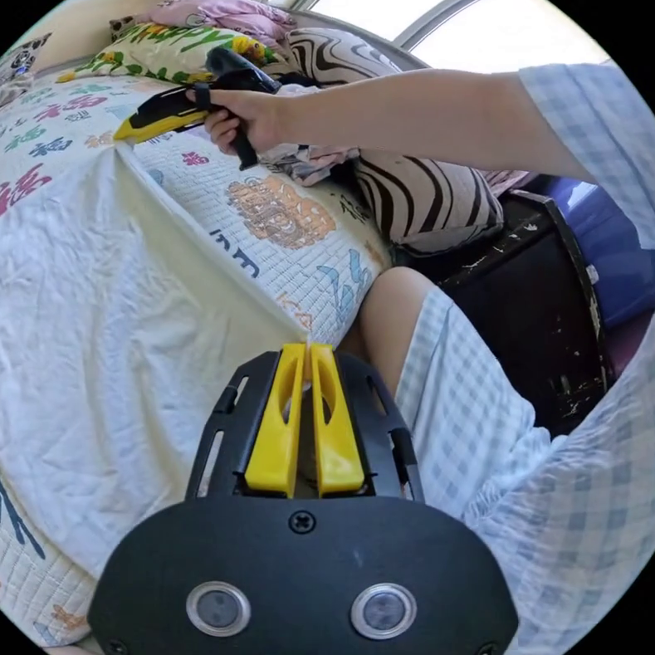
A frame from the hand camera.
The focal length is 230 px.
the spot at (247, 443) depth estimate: 67 millimeters
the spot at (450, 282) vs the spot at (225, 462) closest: The spot at (225, 462)
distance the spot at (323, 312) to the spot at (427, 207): 311 millimeters
